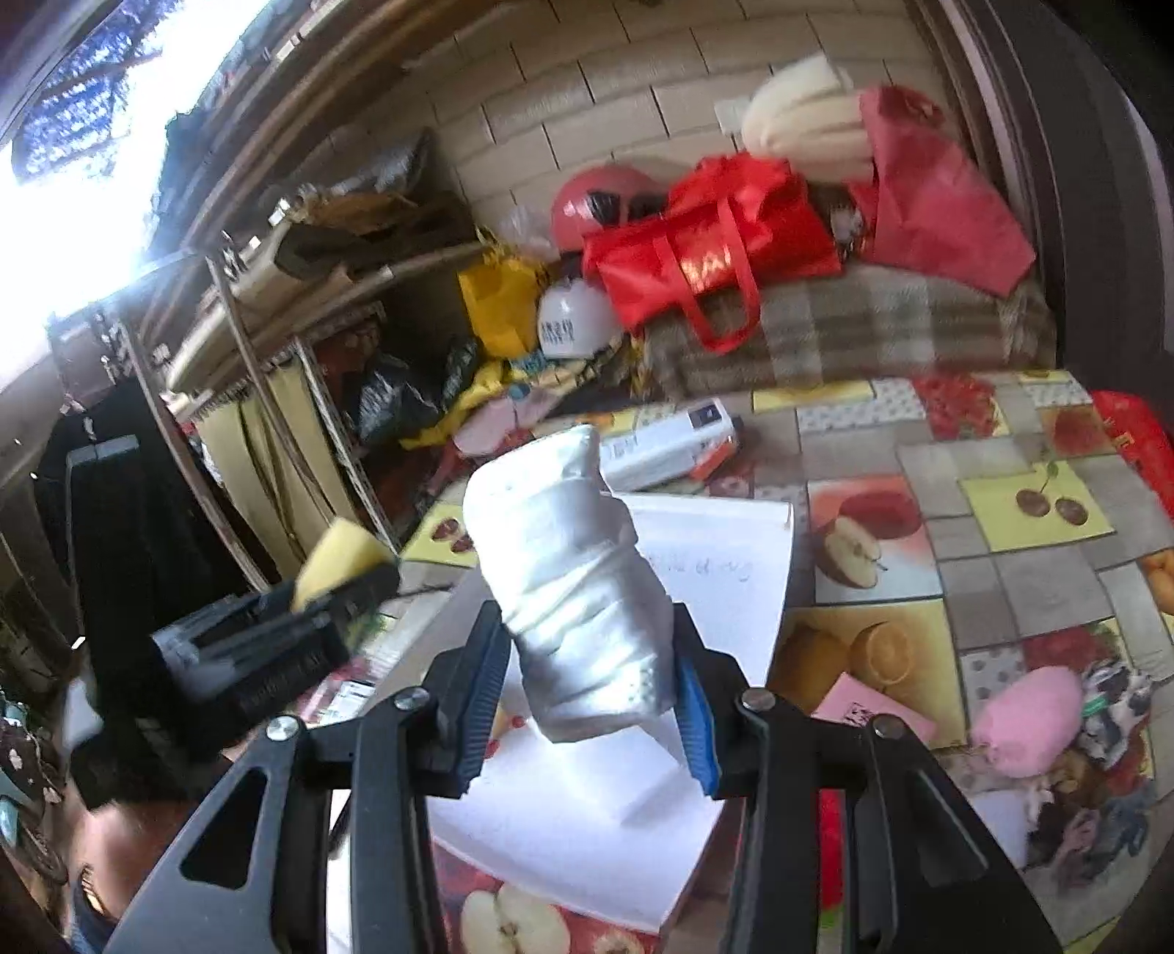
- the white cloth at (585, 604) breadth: 3.9 cm
